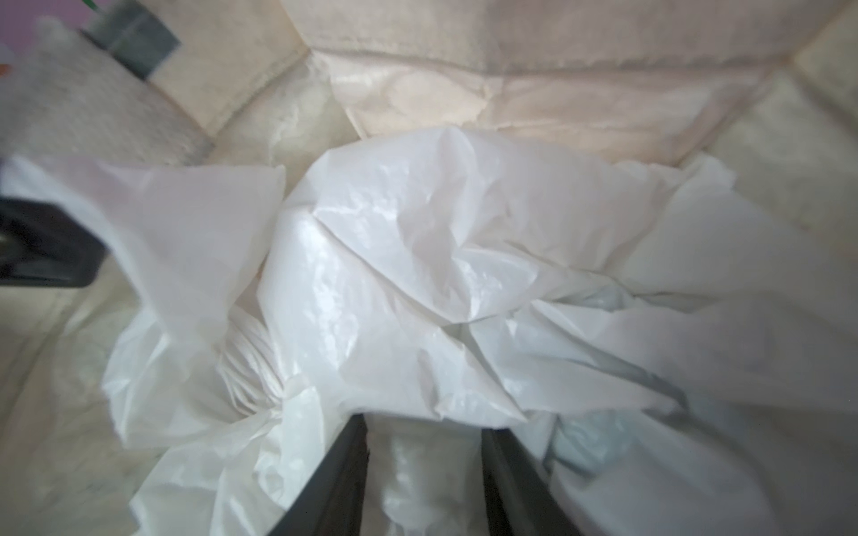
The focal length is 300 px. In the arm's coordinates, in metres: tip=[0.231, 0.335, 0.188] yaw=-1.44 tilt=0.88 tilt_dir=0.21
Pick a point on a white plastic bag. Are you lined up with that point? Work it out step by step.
White plastic bag: at (418, 278)
Where the gripper would land if lowered straight down: (420, 432)
Offset right in the picture: about 0.003 m
Offset up in the picture: about 0.036 m
Picture right, in the arm's axes = (cos(yaw), sin(yaw)) = (cos(-1.44), sin(-1.44)) = (0.130, -0.991)
Picture up, in the arm's axes = (-sin(yaw), cos(yaw)) = (0.991, 0.130)
Move = offset right * picture right + offset up * picture up = 0.003 * (0.130, -0.991) + 0.036 * (0.991, 0.130) = (0.036, 0.002) m
Goal = tip + move = (0.231, 0.335) + (0.036, 0.002) = (0.267, 0.337) m
Distance to move = sqrt(0.036^2 + 0.002^2) = 0.036 m
Lined up (within 0.02 m)? 0.036 >= 0.02, so no
